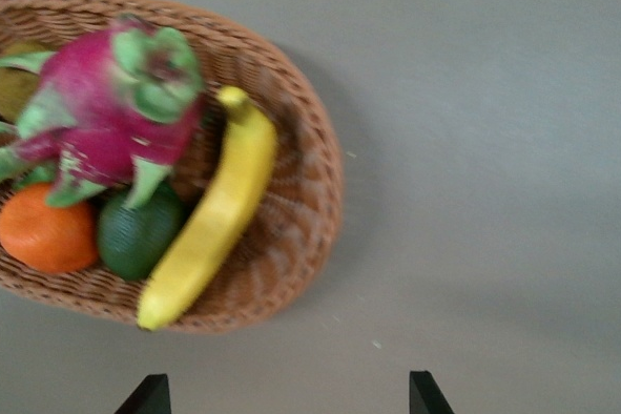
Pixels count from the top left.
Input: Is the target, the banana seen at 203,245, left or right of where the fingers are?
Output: left
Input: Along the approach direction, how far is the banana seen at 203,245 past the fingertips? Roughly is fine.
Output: 15 cm
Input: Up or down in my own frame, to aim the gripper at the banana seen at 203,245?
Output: up
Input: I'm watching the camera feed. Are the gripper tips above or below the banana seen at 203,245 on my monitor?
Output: below
